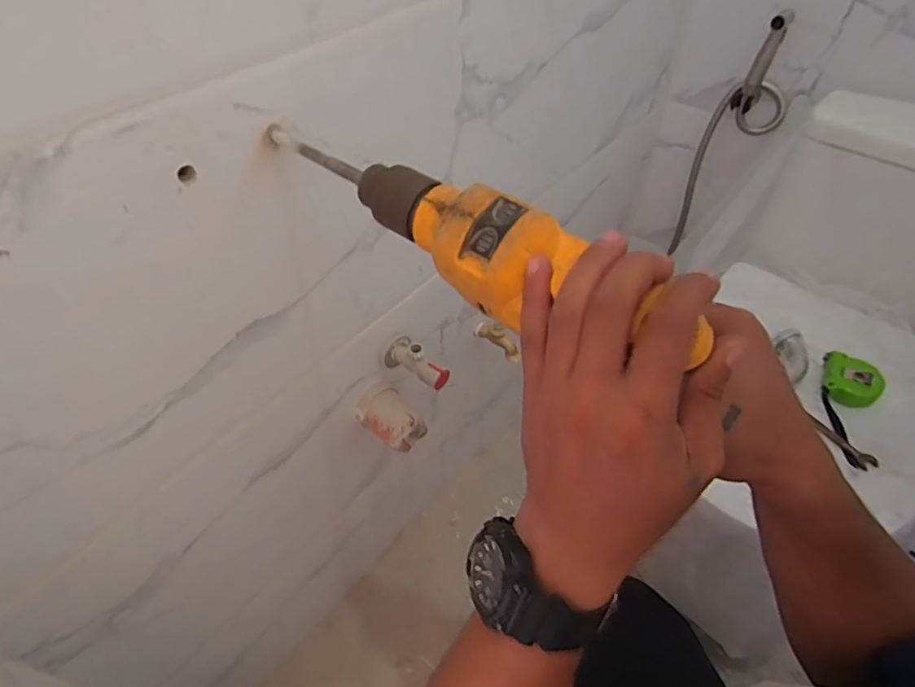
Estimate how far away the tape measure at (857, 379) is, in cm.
71.1
